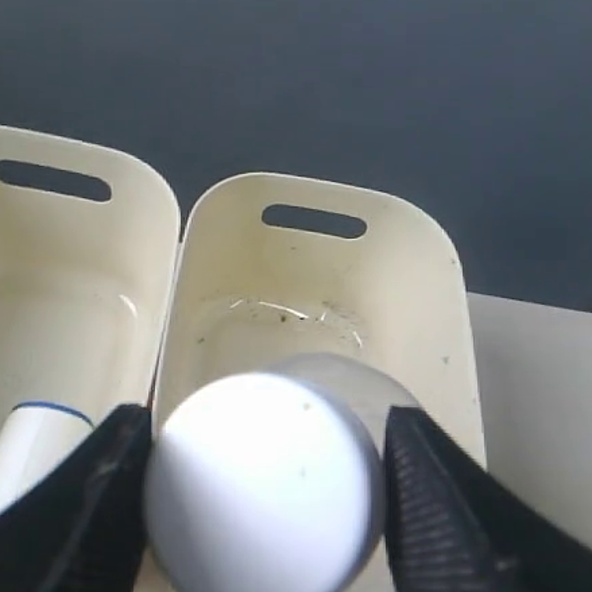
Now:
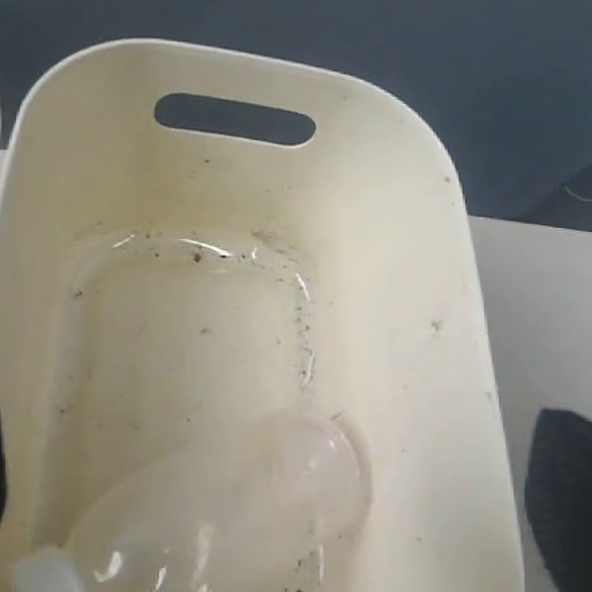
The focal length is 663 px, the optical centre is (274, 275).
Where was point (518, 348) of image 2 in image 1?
[530, 400]
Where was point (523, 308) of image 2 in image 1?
[536, 369]
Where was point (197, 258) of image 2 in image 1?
[283, 319]
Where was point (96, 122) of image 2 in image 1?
[226, 222]
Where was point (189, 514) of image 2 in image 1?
hidden
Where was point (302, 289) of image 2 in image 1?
[359, 344]
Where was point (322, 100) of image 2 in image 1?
[370, 208]
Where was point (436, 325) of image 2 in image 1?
[445, 360]
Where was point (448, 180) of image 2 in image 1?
[453, 262]
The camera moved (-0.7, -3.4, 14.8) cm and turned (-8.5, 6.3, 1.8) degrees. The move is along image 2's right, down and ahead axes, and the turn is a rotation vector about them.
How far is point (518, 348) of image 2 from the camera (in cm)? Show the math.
Match in image 1: (530, 400)
Lens distortion: small
Without the rotation = (530, 400) rotated by (8.5, -6.3, -1.8) degrees = (448, 291)
Disparity in x = 448 - 518 = -70 px
Pixels from centre = 448 - 274 = 174 px
Depth = (focal length * move right - pixels from centre * move ahead) / disparity = (663 * (-0.7) - 174 * 14.8) / (-70) = (-464.1 - 2575.2) / (-70) = -3039.3 / (-70) = 43.4 cm
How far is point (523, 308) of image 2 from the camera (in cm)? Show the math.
Match in image 1: (536, 369)
Lens distortion: small
Without the rotation = (536, 369) rotated by (8.5, -6.3, -1.8) degrees = (454, 262)
Disparity in x = 454 - 523 = -69 px
Pixels from centre = 454 - 274 = 180 px
Depth = (focal length * move right - pixels from centre * move ahead) / disparity = (663 * (-0.7) - 180 * 14.8) / (-69) = (-464.1 - 2664) / (-69) = -3128.1 / (-69) = 45.3 cm
